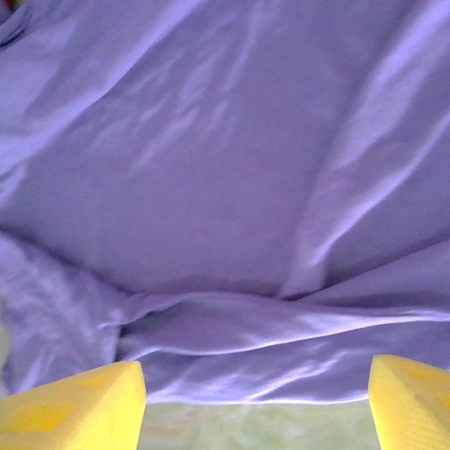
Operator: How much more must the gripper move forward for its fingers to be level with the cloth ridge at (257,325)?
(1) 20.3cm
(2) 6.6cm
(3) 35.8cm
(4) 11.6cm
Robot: (4) 11.6cm
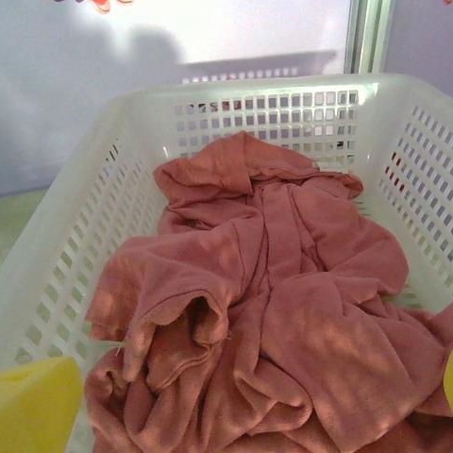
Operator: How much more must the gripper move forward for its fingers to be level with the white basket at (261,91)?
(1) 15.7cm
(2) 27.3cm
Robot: (2) 27.3cm
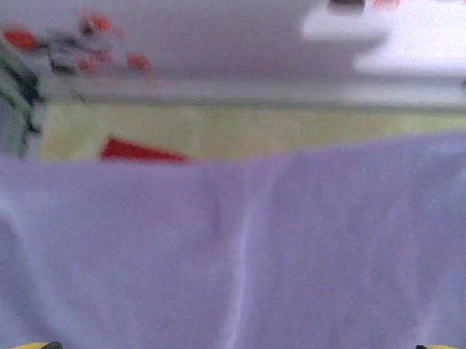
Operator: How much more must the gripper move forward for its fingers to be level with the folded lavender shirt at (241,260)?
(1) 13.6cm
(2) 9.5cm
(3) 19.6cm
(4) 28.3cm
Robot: (2) 9.5cm
